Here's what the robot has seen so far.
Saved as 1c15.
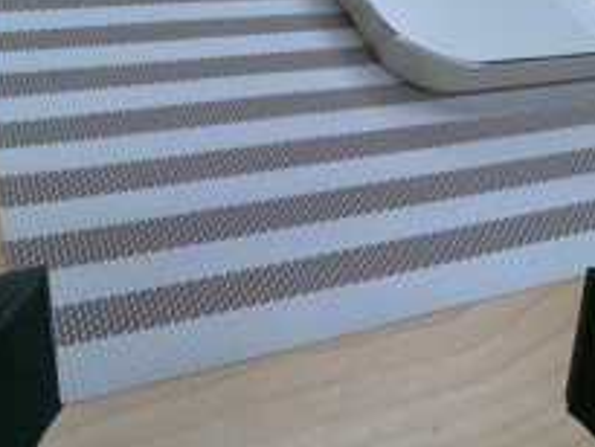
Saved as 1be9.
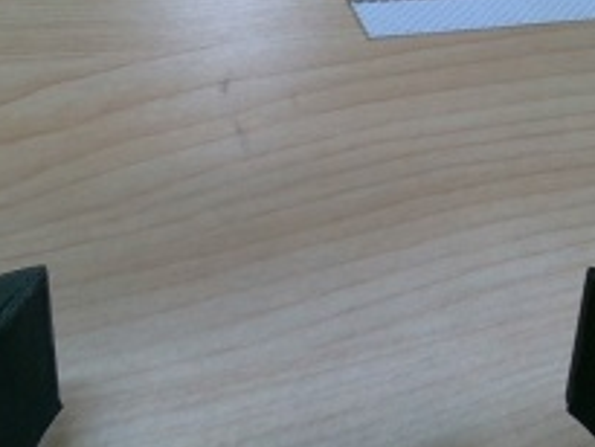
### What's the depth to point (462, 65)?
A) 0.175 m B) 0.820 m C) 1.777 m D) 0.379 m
A

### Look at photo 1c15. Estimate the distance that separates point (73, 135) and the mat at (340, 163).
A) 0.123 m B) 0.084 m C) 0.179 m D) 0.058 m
B

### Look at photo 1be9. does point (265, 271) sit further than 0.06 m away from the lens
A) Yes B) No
A

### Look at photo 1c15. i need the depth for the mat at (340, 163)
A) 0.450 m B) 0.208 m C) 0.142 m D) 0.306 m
B

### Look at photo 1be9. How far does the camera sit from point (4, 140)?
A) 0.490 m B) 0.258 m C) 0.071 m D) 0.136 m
D

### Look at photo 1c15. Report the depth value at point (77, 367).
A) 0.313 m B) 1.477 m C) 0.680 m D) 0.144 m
D

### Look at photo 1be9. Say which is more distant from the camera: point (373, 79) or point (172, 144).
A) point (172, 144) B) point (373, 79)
B

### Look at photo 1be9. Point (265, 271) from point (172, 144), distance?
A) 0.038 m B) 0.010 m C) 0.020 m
A

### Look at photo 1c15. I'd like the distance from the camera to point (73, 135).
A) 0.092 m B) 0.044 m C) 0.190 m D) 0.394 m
C

